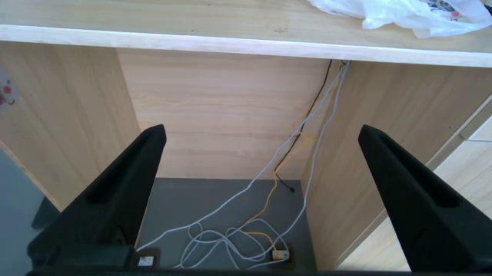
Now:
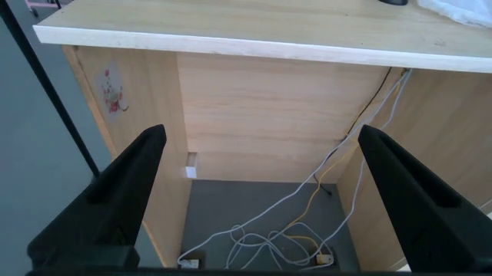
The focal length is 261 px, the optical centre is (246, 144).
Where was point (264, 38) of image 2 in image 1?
[74, 23]
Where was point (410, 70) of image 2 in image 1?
[347, 63]
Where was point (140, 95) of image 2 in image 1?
[42, 88]
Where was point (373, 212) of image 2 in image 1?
[324, 207]
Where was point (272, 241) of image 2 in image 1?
[229, 237]
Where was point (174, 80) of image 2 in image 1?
[112, 77]
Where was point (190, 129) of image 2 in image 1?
[143, 126]
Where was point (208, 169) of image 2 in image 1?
[169, 166]
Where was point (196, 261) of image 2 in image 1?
[151, 258]
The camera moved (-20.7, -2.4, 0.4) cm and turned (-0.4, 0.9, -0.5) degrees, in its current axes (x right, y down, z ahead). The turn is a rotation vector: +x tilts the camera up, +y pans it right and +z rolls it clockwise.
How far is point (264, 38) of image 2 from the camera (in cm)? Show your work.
In image 1: (74, 23)
Lens distortion: small
With the camera's turn undone = (74, 23) rotated by (0.4, -0.9, 0.5) degrees = (69, 18)
Parallax in x = 69 − 264 = -195 px
Pixels from centre = 69 − 246 = -177 px
Depth = (focal length × move right − pixels from centre × move ahead) / parallax = (261 × (-20.7) − (-177) × 0.4) / (-195) = (-5402.7 − (-70.8)) / (-195) = -5331.9 / (-195) = 27.3 cm
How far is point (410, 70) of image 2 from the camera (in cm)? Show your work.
In image 1: (347, 63)
Lens distortion: small
With the camera's turn undone = (347, 63) rotated by (0.4, -0.9, 0.5) degrees = (343, 62)
Parallax in x = 343 − 410 = -67 px
Pixels from centre = 343 − 246 = 97 px
Depth = (focal length × move right − pixels from centre × move ahead) / parallax = (261 × (-20.7) − 97 × 0.4) / (-67) = (-5402.7 − 38.8) / (-67) = -5441.5 / (-67) = 81.2 cm
